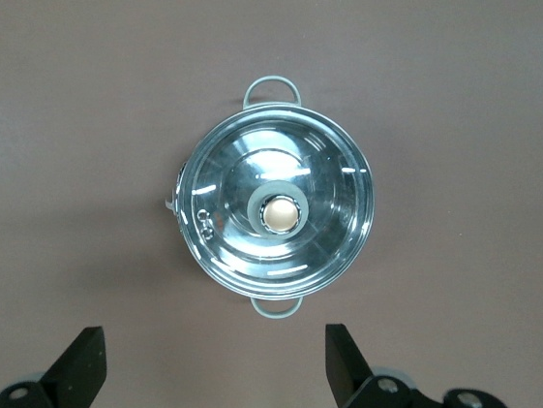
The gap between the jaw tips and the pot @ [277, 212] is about 25 centimetres.
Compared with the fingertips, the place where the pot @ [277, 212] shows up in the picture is higher.
